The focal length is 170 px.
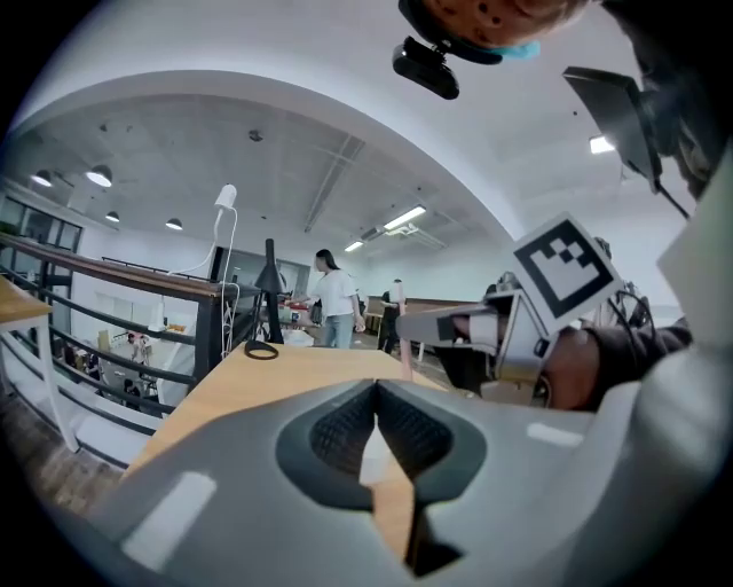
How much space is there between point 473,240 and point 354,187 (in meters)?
2.813

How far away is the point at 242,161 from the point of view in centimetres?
248.6

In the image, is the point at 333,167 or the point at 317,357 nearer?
the point at 317,357

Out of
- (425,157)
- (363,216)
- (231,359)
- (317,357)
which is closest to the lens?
(231,359)

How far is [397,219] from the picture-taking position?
3.254 meters

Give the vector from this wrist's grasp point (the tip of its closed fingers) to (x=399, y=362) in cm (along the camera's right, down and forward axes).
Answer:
(15.1, 32.3, 77.0)

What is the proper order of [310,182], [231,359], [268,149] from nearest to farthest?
[231,359]
[268,149]
[310,182]

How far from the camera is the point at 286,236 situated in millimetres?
5073

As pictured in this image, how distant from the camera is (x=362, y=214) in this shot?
170.41 inches

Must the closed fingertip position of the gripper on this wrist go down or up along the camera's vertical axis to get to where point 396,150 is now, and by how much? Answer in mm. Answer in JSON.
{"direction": "up", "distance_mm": 1072}

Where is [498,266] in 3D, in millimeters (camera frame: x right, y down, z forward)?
(2515, -509, 2884)

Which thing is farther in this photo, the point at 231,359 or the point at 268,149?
the point at 268,149

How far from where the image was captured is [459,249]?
11.986ft

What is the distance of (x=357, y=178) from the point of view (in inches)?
117.43

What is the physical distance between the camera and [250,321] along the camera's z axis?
166.2cm

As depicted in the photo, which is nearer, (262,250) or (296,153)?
(296,153)

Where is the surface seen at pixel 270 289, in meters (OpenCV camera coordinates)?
(-0.380, -0.012, 0.614)

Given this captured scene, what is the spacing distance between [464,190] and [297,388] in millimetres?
1790

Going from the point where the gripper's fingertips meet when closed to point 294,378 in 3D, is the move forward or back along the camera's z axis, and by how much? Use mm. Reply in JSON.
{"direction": "forward", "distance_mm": 402}

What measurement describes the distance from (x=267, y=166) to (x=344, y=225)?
2.686 meters

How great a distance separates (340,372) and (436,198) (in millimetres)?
3504

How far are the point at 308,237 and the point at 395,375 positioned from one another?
5600mm

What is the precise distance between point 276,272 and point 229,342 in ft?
1.785

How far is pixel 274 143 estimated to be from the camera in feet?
7.171

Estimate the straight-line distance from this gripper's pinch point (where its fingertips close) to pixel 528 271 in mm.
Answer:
114

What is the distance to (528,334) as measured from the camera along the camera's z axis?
0.260 ft

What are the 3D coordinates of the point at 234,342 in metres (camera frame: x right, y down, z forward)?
(-0.849, 0.312, 0.901)
